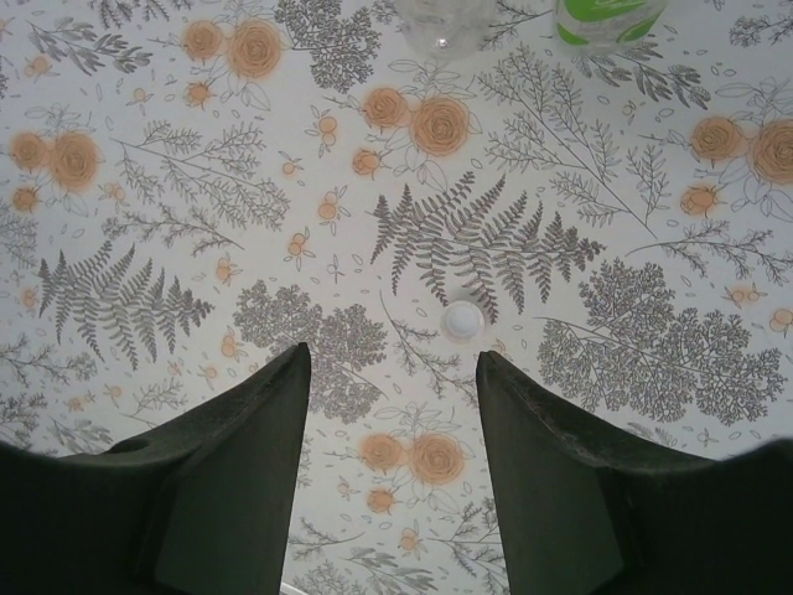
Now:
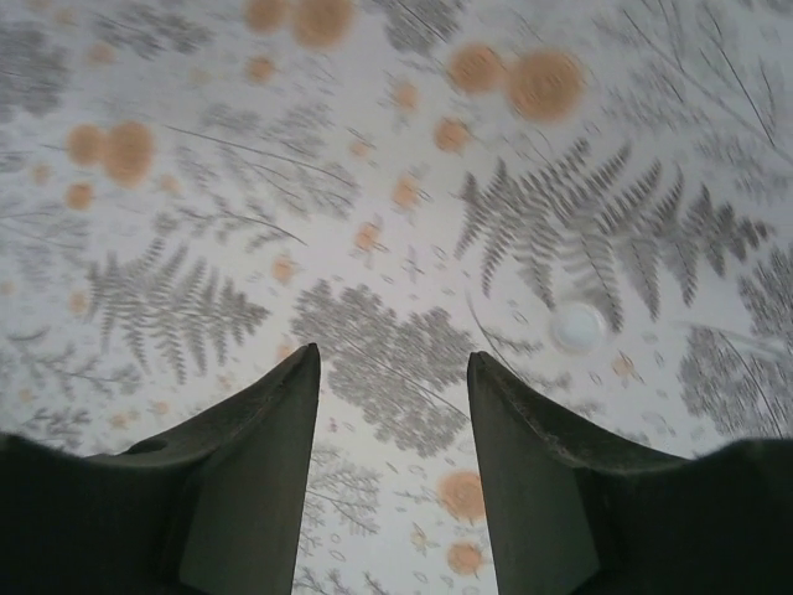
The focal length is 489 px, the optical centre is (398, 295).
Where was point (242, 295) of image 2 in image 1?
[188, 292]
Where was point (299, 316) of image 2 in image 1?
[240, 310]
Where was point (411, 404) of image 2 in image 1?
[336, 382]
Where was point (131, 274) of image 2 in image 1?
[83, 272]
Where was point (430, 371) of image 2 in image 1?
[350, 354]
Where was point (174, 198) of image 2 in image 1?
[120, 205]
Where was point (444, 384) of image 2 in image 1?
[362, 365]
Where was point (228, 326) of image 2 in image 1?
[176, 319]
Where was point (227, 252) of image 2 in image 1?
[173, 254]
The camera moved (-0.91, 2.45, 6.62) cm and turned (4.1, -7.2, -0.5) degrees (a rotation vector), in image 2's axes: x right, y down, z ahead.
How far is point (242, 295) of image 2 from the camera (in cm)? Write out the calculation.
Same point in image 1: (188, 292)
Lens distortion: small
With the camera's turn undone = (188, 292) rotated by (-4.1, 7.2, 0.5) degrees = (257, 325)
Parallax in y = 325 - 295 = 30 px
Pixels from centre = 325 - 295 = 30 px
Depth = (focal length × move down - pixels from centre × move ahead) / parallax = (489 × 2.45 - 30 × 6.62) / 30 = (1198.05 - 198.6) / 30 = 999.45 / 30 = 33.3 cm
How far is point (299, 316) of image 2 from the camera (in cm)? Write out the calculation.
Same point in image 1: (240, 310)
Lens distortion: small
With the camera's turn undone = (240, 310) rotated by (-4.1, 7.2, 0.5) degrees = (305, 343)
Parallax in y = 343 - 316 = 27 px
Pixels from centre = 343 - 295 = 48 px
Depth = (focal length × move down - pixels from centre × move ahead) / parallax = (489 × 2.45 - 48 × 6.62) / 27 = (1198.05 - 317.76) / 27 = 880.29 / 27 = 32.6 cm
